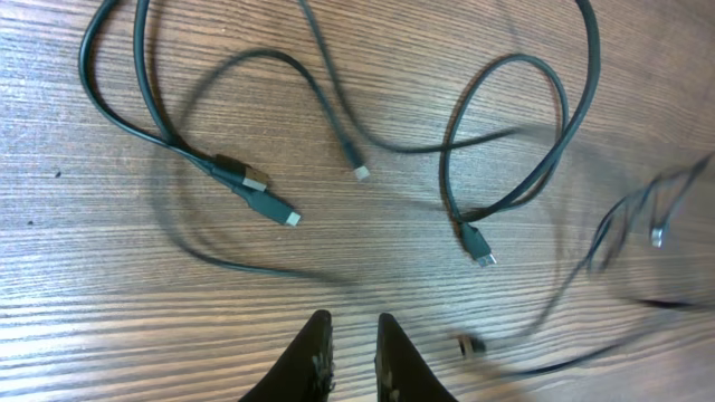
How far off is the spot at pixel (288,299) from whoever took this picture? Report lengths in cm. Round it. Answer in JSON.
Answer: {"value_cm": 23}
whats closer to the camera the spot at pixel (126,338) or the spot at pixel (646,210)
Answer in JSON.
Answer: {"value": "spot at pixel (126,338)"}
depth from camera for the spot at pixel (125,312)
Report lengths in cm. Round it. Answer in JSON.
Answer: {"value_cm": 19}
25 cm: is the spot at pixel (142,227) farther than that from the camera? Answer in JSON.
Answer: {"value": false}
Please determine how far apart the spot at pixel (160,67) and the spot at pixel (601,179) are. Report lengths in cm. Round it. Answer in JSON.
Answer: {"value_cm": 35}
What's the z-distance of the spot at pixel (160,67) from the camera? Report lengths in cm. Round it. Answer in JSON.
Answer: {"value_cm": 17}
The spot at pixel (601,179) is how far from the camera? Report lengths in cm. Round it. Answer in JSON.
Answer: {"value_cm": 32}
